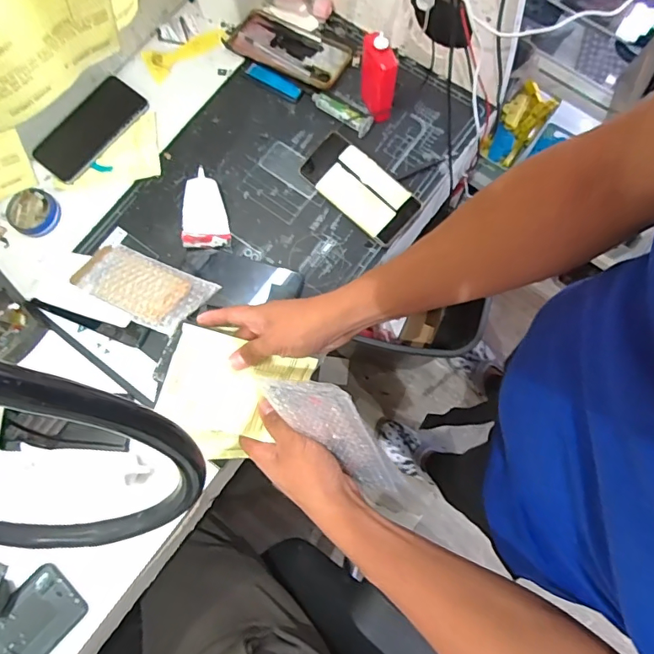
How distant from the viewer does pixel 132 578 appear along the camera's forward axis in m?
0.540

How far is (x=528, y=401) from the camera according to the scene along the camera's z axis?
13.96 inches

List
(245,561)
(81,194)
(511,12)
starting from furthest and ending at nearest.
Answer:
(245,561), (81,194), (511,12)

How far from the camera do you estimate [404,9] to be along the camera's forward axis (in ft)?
2.005

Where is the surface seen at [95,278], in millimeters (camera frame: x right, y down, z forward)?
(-284, -59, 578)

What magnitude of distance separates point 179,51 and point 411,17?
0.324 m

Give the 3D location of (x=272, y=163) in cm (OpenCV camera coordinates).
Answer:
(-7.3, -21.9, 63.4)

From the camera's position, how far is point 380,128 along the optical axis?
0.642 m

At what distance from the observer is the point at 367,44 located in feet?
1.837

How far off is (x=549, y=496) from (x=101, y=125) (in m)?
0.683

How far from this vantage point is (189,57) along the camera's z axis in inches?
26.09

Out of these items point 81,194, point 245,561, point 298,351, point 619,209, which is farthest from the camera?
point 245,561

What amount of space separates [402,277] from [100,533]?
322mm

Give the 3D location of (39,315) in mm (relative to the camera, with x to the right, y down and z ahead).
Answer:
(-360, -14, 590)

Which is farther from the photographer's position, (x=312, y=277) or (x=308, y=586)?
(x=308, y=586)

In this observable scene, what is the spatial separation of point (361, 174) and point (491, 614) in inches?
19.32

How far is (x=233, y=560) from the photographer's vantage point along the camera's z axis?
73.6cm

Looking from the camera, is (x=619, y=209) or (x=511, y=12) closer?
(x=619, y=209)

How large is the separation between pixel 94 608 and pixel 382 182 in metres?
0.603

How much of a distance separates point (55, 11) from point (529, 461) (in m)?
0.428

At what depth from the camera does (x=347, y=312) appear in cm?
44.8

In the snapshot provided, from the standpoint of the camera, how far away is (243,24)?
0.659 m
